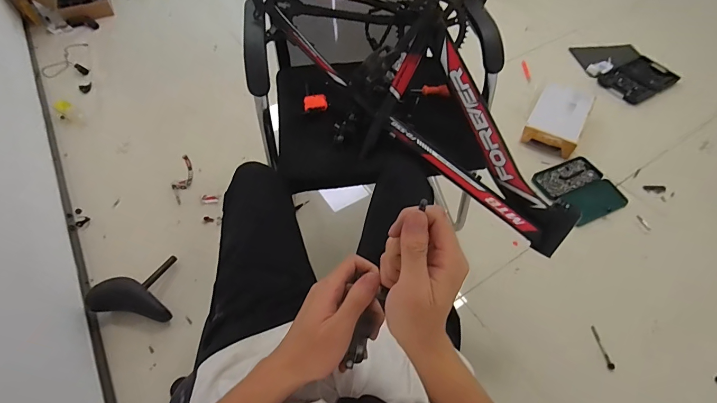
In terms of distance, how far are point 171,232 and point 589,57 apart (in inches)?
79.54

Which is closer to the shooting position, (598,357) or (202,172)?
(598,357)

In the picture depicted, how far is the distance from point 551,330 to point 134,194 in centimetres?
146.8

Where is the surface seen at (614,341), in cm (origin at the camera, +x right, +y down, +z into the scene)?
(71.1, 38.9, 101.5)

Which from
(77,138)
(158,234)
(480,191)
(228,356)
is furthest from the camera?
(77,138)

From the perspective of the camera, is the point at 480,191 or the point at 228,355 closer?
the point at 228,355

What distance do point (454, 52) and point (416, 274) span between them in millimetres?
633

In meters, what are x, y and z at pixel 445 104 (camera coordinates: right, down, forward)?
(0.235, -0.261, 0.987)

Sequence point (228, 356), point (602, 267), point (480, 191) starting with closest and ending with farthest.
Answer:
point (228, 356)
point (480, 191)
point (602, 267)

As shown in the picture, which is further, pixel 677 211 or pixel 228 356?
pixel 677 211

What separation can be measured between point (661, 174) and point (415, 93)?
1095 millimetres

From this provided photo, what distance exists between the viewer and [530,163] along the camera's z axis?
1.401 meters

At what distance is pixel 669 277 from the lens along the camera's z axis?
1143 mm

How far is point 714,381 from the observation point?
96.0 centimetres

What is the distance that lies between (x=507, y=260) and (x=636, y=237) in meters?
0.429

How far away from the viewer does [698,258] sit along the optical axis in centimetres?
118.8

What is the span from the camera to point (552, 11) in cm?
211.4

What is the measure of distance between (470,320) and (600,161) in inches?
33.80

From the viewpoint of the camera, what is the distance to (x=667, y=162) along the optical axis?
4.634ft

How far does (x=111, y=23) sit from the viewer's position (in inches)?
81.54

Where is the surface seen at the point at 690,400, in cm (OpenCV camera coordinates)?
(88.0, 52.7, 96.8)

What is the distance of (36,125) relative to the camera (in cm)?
137.5

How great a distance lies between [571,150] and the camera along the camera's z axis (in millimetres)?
1378
